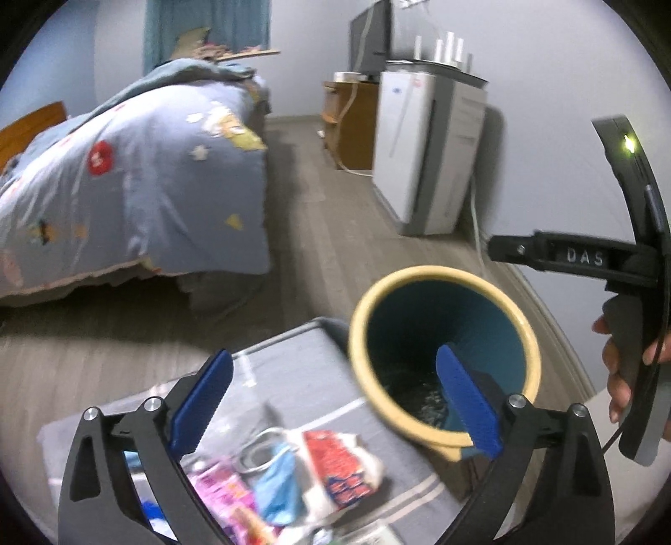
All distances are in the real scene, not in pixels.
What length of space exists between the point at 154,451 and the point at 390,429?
0.787 feet

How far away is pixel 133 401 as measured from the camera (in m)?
0.220

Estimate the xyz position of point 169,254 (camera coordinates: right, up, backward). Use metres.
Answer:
(-0.303, 0.042, -0.400)

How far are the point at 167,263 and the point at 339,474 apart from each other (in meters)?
0.437

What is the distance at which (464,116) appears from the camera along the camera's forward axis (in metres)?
0.593

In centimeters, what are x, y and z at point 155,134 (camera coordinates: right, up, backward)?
(-31.9, 25.2, -32.0)

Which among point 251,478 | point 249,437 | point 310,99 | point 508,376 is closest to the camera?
point 251,478

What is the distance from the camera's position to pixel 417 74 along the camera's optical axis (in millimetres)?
541

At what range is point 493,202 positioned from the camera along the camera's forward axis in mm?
726

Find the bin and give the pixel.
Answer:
(445, 285)

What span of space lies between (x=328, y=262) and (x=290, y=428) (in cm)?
57.5

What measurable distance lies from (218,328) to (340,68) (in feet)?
9.348

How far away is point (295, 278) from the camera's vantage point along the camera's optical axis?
0.713 metres

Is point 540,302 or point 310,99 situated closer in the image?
point 540,302

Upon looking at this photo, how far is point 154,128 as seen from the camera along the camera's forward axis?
31.8 cm

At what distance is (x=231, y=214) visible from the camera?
1.355ft

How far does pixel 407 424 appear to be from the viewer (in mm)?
206

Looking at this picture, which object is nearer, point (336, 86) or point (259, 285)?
point (259, 285)
